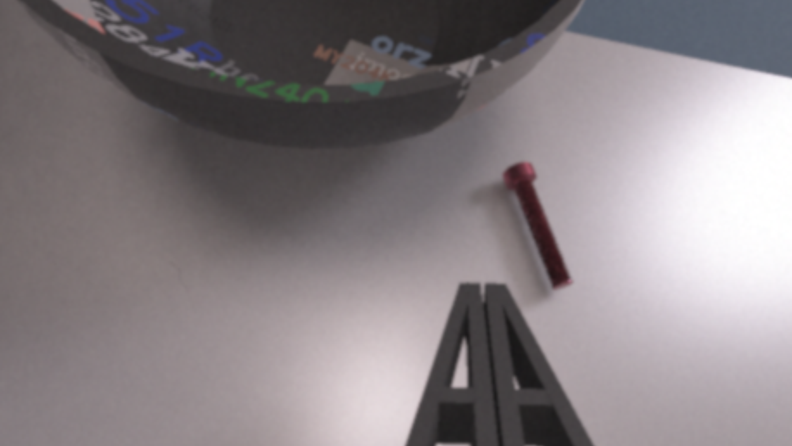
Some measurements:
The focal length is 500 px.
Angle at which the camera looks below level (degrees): 66
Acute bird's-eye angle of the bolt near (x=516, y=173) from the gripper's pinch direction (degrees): 72
